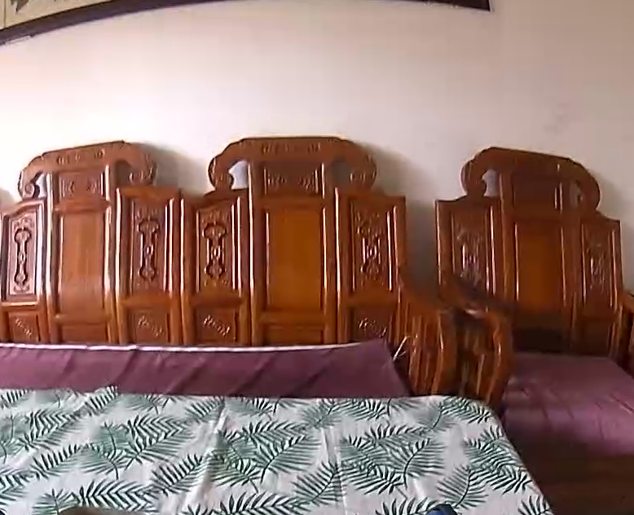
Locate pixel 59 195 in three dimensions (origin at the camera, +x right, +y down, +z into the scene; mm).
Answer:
(-868, -251, 1577)

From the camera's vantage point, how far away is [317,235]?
61.80 inches

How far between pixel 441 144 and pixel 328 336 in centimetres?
73.5

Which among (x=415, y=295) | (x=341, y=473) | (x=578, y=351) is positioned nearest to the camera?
(x=341, y=473)

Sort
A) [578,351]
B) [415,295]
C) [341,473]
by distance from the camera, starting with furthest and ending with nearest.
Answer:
[578,351], [415,295], [341,473]

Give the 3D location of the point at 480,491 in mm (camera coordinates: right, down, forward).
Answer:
(246, 313, 633)

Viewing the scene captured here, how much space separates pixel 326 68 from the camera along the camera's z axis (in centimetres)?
157.5

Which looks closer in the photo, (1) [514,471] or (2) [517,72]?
(1) [514,471]

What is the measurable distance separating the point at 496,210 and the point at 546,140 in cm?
34.3

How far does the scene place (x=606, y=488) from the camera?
38.06 inches

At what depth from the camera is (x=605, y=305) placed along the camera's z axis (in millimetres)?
1543

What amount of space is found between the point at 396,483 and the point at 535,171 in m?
1.277

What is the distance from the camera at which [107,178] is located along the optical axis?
157.0cm

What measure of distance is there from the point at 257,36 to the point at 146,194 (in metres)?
0.650

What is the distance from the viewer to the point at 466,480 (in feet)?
2.169

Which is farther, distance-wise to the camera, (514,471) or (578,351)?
(578,351)

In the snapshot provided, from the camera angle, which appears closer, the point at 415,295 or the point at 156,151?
the point at 415,295

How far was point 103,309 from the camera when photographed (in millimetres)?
1550

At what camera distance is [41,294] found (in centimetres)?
155.4

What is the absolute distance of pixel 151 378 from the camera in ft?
4.079

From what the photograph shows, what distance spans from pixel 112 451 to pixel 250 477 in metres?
0.233

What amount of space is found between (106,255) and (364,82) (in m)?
1.023

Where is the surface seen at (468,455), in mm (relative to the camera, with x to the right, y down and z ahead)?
(253, 297, 733)
